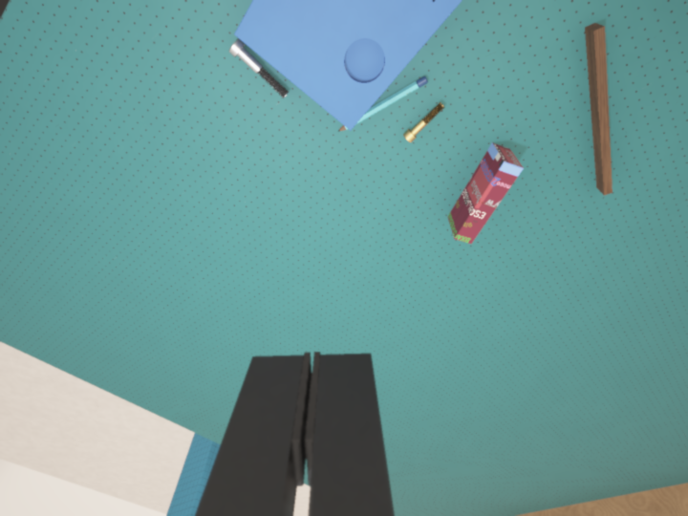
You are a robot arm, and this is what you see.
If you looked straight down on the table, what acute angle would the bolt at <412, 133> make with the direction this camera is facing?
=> 39 deg.
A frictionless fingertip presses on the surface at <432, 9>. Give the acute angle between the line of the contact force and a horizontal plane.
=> 90 deg.
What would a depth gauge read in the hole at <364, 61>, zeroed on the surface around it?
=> 0.7 cm.
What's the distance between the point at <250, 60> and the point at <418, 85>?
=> 16.0 cm.
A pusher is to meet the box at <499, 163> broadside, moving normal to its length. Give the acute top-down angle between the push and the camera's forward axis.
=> 72 deg.
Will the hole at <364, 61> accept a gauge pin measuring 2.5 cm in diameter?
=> Yes.
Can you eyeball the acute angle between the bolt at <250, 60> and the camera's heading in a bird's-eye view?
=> 48 deg.
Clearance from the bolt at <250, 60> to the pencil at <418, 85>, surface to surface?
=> 6.3 cm.
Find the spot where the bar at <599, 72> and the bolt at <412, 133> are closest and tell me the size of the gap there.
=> 13.1 cm.
